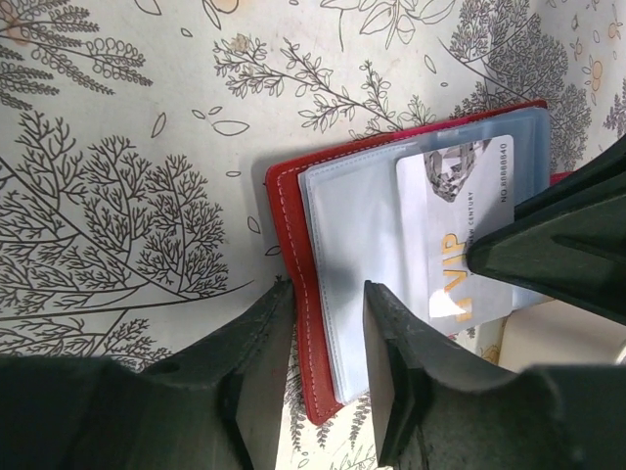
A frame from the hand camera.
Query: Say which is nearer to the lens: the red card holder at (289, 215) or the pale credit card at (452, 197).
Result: the red card holder
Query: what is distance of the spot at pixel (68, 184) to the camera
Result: 11.2 cm
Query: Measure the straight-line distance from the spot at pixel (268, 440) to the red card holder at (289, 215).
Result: 6.8 cm
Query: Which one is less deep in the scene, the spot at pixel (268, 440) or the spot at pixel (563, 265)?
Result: the spot at pixel (268, 440)
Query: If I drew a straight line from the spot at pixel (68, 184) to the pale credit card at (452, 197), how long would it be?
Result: 13.3 cm
